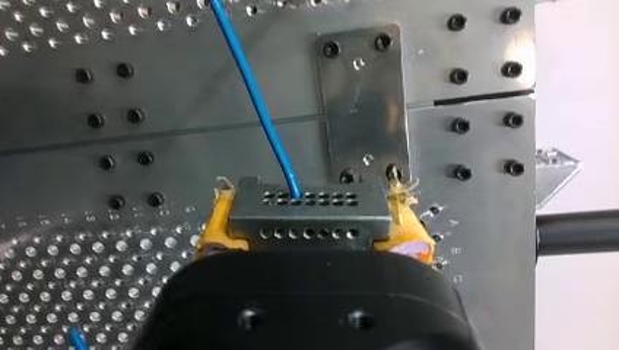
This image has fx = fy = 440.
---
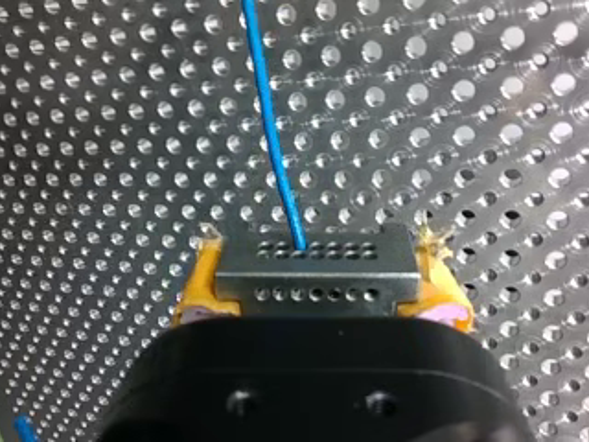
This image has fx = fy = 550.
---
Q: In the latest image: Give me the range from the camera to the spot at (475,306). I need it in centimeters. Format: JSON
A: {"result_cm": 28.4}
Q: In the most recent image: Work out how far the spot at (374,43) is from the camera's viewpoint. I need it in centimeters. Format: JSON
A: {"result_cm": 25.4}
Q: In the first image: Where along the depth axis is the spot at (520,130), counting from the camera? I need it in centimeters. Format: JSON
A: {"result_cm": 28.6}
